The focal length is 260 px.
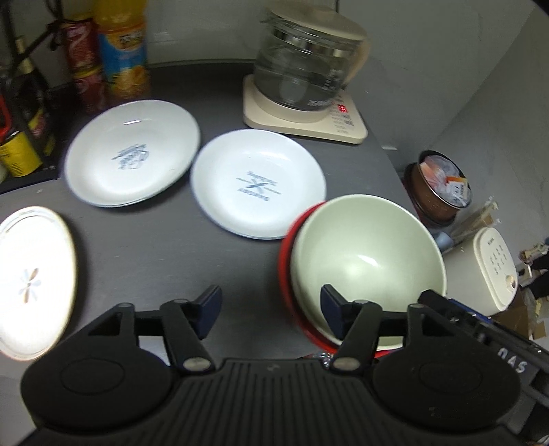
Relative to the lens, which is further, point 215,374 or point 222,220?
point 222,220

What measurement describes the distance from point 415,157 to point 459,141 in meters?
0.23

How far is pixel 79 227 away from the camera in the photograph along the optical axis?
27.0cm

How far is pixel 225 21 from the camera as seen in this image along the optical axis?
33.8 cm

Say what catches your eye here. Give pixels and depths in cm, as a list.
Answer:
- dark grey table (154, 247): 28.4 cm
- red bowl (287, 261): 22.4 cm
- orange drink bottle (122, 48): 25.4 cm
- pale green round bowl (369, 261): 27.6 cm

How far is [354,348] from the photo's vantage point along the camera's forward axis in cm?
6.7

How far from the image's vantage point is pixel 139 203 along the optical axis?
304mm

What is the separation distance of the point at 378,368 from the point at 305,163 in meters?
0.32

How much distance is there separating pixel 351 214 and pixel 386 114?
0.58m

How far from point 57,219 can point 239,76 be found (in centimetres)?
41.2

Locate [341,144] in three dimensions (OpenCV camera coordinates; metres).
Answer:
(0.126, -0.150, 0.429)

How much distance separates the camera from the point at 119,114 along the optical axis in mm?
325

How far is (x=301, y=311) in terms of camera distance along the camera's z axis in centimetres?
20.2

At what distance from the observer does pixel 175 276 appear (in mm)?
275

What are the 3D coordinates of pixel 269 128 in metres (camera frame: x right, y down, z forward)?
(-0.002, -0.157, 0.381)

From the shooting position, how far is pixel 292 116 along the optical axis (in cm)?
37.8

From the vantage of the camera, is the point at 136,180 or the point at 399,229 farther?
the point at 136,180
